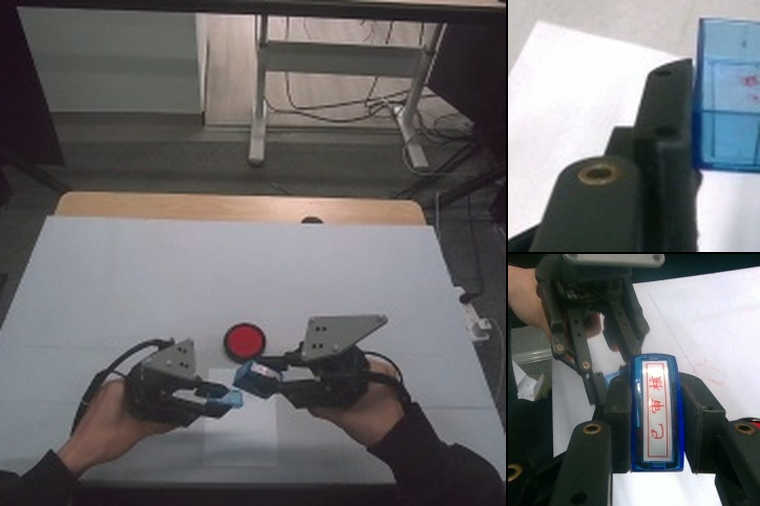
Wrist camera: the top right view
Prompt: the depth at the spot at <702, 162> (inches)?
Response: It's roughly 3.6 inches from the lens.

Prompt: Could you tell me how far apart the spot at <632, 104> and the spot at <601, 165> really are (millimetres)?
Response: My estimate is 122 millimetres.

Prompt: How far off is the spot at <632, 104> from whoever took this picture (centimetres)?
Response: Depth: 20.3 centimetres.

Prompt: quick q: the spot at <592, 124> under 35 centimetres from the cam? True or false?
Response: true

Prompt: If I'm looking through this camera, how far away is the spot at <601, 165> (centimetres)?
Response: Roughly 8.2 centimetres from the viewpoint.

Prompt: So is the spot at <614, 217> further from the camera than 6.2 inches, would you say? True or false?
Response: false

